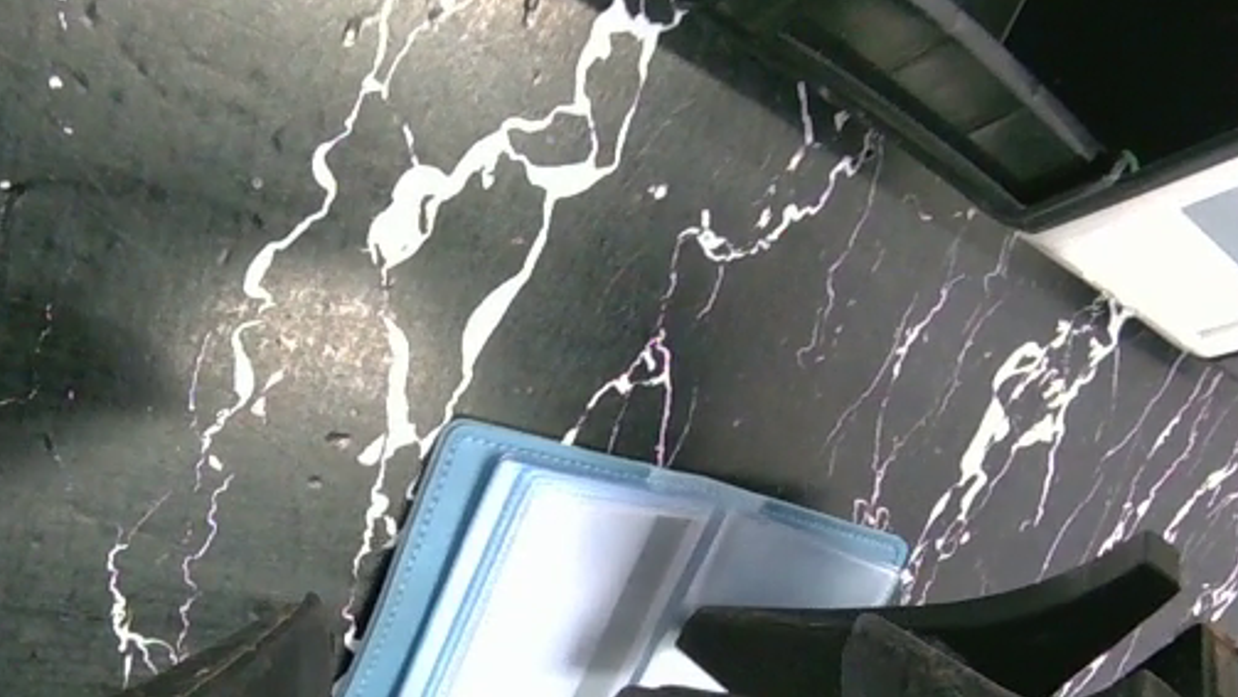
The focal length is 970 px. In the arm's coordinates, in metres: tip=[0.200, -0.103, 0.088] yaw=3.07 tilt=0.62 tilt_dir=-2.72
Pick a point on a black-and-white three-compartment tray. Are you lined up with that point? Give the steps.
Black-and-white three-compartment tray: at (1103, 240)
Where the gripper would land if lowered vertically: (397, 413)
Offset right in the image ≈ 0.169 m
Offset up in the image ≈ 0.019 m
Image right, in the arm's axes = (cos(yaw), sin(yaw)) = (cos(3.07), sin(3.07)) = (-0.997, 0.072)
Image up, in the arm's axes = (-sin(yaw), cos(yaw)) = (-0.072, -0.997)
Move = offset right × image right + offset up × image up = 0.169 × (-0.997, 0.072) + 0.019 × (-0.072, -0.997) = (-0.170, -0.007) m
Target = tip + move = (0.200, -0.103) + (-0.170, -0.007) = (0.030, -0.110) m
Distance to move = √((-0.170)² + (-0.007)²) = 0.170 m
Lined up (within 0.02 m)? 0.170 ≥ 0.02, so no
